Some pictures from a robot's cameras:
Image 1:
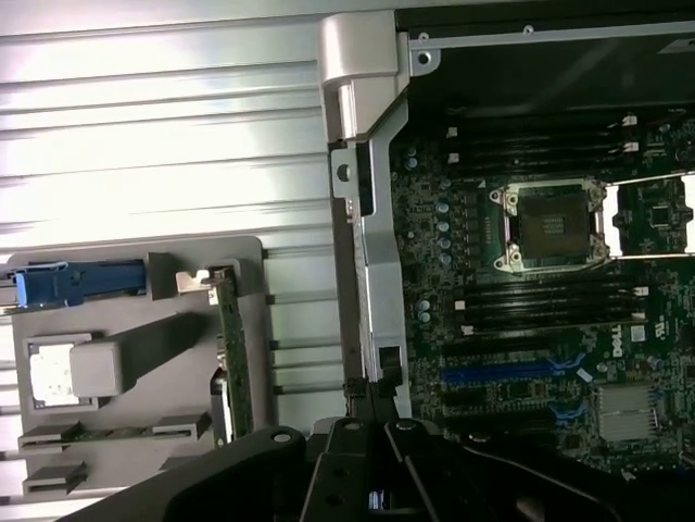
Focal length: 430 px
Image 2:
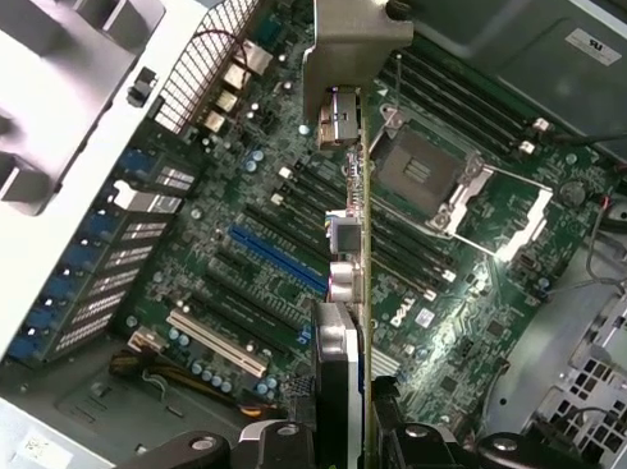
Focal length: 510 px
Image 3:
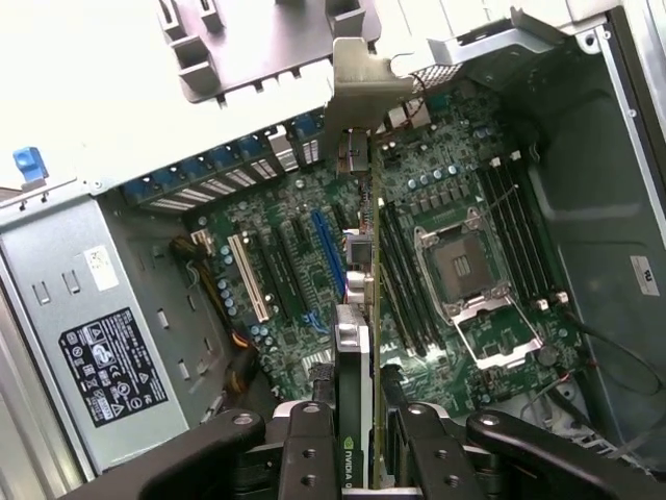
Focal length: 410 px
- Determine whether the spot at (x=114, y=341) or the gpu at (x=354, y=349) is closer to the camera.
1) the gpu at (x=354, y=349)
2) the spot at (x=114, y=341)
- 1
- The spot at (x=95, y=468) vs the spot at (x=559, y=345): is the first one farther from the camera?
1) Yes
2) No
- 2
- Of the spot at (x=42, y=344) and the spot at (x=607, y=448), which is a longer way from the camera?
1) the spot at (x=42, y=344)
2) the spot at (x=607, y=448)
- 2
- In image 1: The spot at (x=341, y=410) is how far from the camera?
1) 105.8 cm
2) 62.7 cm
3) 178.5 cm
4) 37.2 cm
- 4
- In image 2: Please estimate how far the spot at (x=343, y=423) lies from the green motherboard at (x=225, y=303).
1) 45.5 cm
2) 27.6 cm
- 2
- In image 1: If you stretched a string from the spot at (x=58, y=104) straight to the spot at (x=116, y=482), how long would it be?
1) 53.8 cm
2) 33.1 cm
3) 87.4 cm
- 2
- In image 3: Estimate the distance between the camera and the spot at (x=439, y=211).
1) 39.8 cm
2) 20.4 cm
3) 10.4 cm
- 1
